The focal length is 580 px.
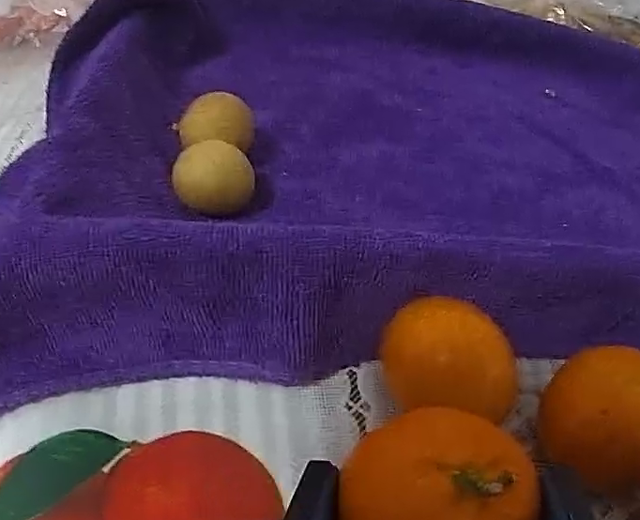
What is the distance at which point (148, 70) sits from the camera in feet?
0.702

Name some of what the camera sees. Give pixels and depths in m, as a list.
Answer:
- towel (409, 147): 0.226 m
- oranges (437, 506): 0.091 m

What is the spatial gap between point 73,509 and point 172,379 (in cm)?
4.2

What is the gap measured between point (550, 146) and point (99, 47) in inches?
7.82

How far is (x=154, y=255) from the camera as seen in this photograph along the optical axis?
128 millimetres

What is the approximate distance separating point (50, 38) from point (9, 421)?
0.711 ft

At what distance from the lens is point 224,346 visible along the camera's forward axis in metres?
0.140

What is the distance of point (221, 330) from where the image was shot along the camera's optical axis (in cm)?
13.8

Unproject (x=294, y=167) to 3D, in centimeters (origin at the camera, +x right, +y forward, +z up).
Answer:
(-1.0, 20.5, 3.3)

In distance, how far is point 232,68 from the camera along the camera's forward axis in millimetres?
259

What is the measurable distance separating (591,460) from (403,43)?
0.243 metres

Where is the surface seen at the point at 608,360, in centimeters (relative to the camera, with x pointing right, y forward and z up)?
(7.1, 12.8, -2.4)

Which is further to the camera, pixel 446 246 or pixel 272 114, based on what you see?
pixel 272 114

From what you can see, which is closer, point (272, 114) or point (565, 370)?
point (565, 370)

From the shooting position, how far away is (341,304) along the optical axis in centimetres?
13.8

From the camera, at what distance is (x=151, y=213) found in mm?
161

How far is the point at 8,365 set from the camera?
0.131 meters

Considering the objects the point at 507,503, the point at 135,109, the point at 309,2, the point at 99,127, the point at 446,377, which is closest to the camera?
the point at 507,503
